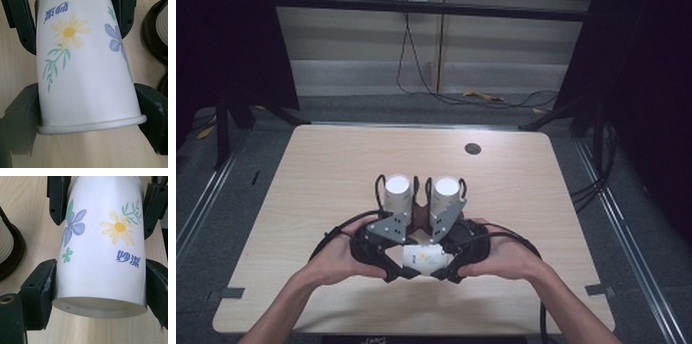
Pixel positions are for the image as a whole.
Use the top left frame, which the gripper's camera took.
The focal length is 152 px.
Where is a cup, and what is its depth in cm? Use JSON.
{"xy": [83, 59], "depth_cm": 6.4}
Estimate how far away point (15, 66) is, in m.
0.206
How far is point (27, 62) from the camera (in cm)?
20.7
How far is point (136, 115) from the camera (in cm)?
6.7
